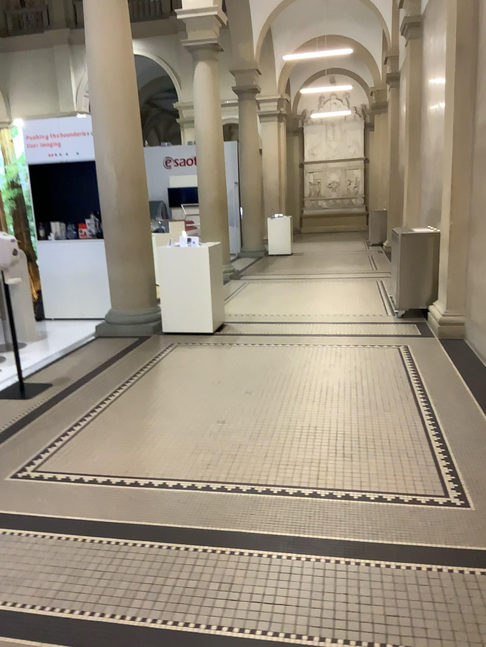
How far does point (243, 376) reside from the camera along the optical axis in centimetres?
455

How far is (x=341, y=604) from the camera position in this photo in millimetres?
1989

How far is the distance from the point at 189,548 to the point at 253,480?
64 centimetres

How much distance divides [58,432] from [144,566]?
1.63 metres

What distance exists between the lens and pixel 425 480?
280 cm

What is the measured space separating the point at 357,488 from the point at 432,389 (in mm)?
1586

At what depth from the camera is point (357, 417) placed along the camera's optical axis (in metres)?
3.65

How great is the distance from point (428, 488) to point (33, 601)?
187 centimetres

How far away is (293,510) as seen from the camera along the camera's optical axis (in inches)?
102

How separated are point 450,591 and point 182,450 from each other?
1.71 m

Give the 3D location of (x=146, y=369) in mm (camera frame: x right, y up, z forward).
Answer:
(-856, -475, 4871)

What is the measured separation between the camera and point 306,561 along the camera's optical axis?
2.23 meters

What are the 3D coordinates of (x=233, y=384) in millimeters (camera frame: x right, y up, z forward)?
(-73, -550, 4383)

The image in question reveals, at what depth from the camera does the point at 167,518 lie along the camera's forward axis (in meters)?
2.58

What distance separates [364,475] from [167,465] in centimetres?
111

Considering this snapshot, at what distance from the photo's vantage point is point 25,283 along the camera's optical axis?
4465 millimetres

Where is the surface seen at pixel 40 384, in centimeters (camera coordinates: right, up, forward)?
(-169, -57, 455)

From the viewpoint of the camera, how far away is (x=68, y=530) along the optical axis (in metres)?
2.51
